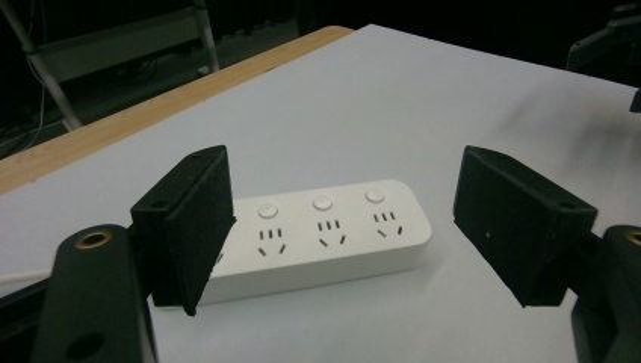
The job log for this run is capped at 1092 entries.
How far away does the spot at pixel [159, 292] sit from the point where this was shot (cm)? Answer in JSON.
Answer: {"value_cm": 7.8}
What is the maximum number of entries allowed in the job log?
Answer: 1092 entries
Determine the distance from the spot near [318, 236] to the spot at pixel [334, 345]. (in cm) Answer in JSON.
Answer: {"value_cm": 7.1}
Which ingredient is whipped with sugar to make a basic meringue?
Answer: Egg whites
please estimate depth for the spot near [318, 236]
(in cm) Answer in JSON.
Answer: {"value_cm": 23.4}
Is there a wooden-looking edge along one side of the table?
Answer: Yes, a light wooden-looking edge runs along the left side of the table.
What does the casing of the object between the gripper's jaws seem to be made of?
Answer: White plastic
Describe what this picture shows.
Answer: A white power strip with several sockets and round buttons lies on a white-covered table between two dark gripper jaws.
